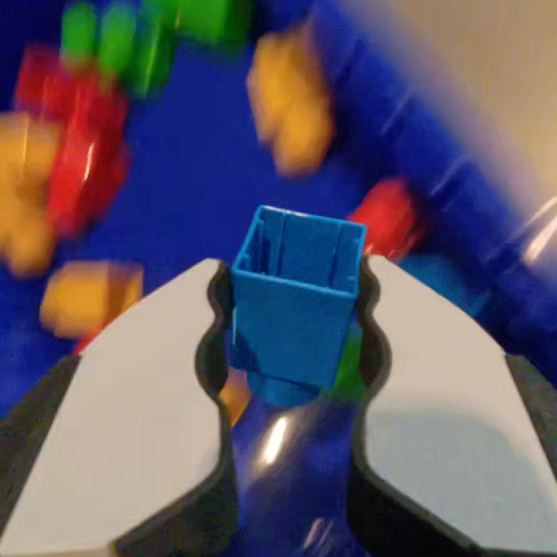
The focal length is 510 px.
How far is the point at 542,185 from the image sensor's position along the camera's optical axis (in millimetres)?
256

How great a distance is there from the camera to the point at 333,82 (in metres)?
0.252

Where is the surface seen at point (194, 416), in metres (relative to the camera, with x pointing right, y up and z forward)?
(-0.013, -0.022, 0.079)

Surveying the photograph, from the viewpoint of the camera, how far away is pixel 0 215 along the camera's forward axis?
35.4cm

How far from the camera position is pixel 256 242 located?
0.440ft

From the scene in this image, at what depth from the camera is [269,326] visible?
131mm

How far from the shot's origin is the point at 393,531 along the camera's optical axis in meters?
0.066

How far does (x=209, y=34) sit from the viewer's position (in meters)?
0.307

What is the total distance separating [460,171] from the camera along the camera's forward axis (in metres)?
0.180

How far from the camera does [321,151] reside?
0.933ft
